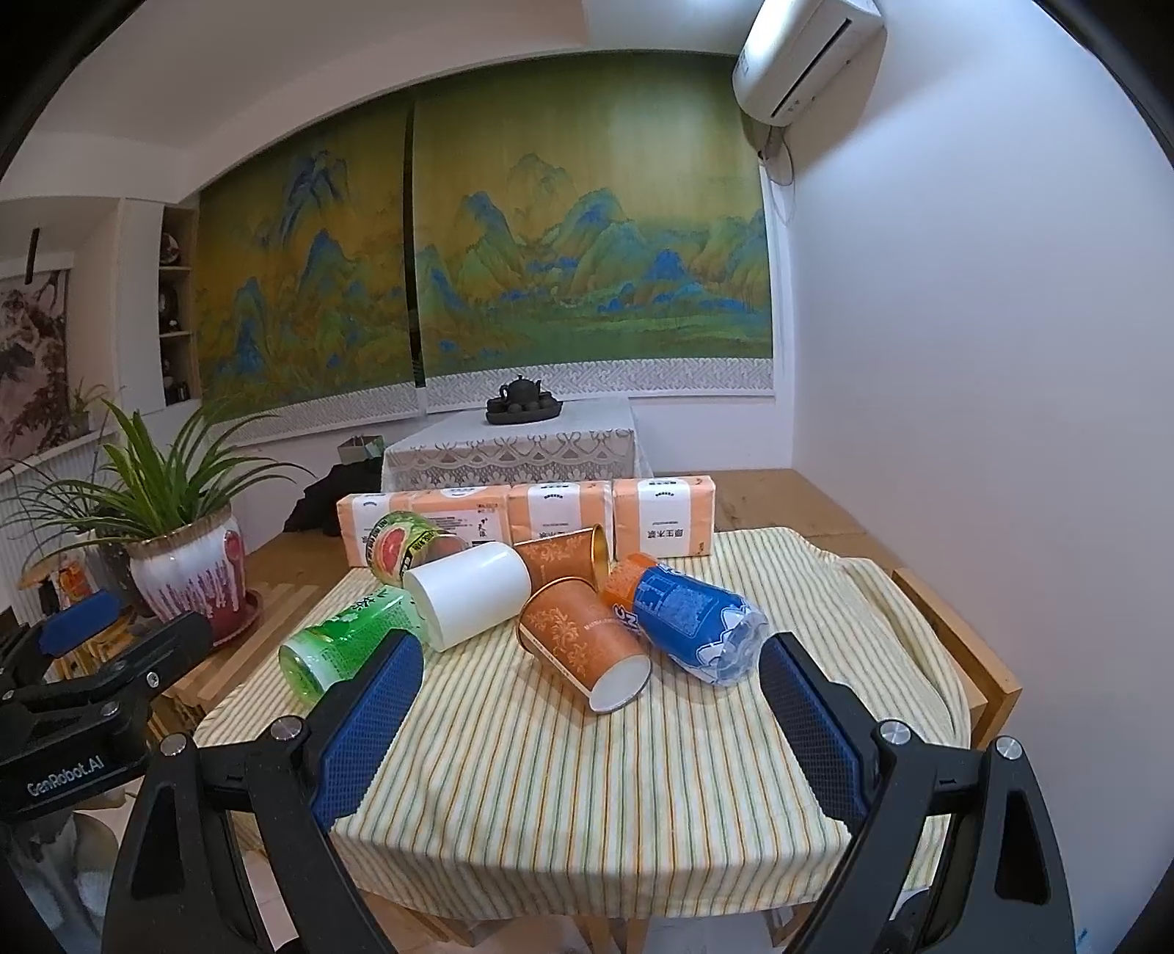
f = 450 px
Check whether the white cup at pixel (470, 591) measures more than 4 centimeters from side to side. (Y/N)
Y
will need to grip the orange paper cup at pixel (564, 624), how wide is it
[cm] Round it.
5 centimeters
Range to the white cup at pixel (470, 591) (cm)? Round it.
36 centimeters
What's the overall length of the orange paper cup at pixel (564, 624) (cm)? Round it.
10 centimeters
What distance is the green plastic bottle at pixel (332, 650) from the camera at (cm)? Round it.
27 centimeters
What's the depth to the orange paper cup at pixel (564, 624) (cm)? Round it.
30 centimeters
